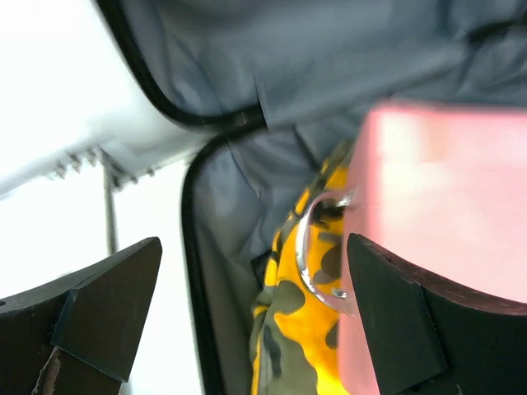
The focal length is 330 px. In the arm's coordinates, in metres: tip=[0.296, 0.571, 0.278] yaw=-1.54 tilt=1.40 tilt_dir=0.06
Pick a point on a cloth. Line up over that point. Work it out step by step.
Cloth: at (305, 337)
Where the gripper would land: (297, 307)
Gap right in the image: about 0.005 m
Gap up in the image: about -0.024 m
Image right, in the arm's axes = (cos(yaw), sin(yaw)) = (cos(-1.54), sin(-1.54)) = (0.031, -1.000)
Image up, in the arm's axes = (-sin(yaw), cos(yaw)) = (1.000, 0.031)
Move = gap right * image right + gap up * image up = 0.005 * (0.031, -1.000) + (-0.024) * (1.000, 0.031) = (-0.024, -0.006) m
Goal = tip + move = (0.296, 0.571) + (-0.024, -0.006) = (0.272, 0.565) m
Length of the move = sqrt((-0.024)^2 + (-0.006)^2) = 0.025 m
Lined up already (within 0.02 m)? 0.025 >= 0.02, so no
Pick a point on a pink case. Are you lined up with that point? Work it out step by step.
Pink case: at (445, 189)
Where the gripper would land: (297, 307)
Gap right in the image: about 0.108 m
Gap up in the image: about 0.047 m
Image right, in the arm's axes = (cos(yaw), sin(yaw)) = (cos(-1.54), sin(-1.54)) = (0.031, -1.000)
Image up, in the arm's axes = (-sin(yaw), cos(yaw)) = (1.000, 0.031)
Move = gap right * image right + gap up * image up = 0.108 * (0.031, -1.000) + 0.047 * (1.000, 0.031) = (0.050, -0.107) m
Goal = tip + move = (0.296, 0.571) + (0.050, -0.107) = (0.346, 0.464) m
Length of the move = sqrt(0.050^2 + (-0.107)^2) = 0.118 m
Lined up (within 0.02 m)? 0.118 >= 0.02, so no
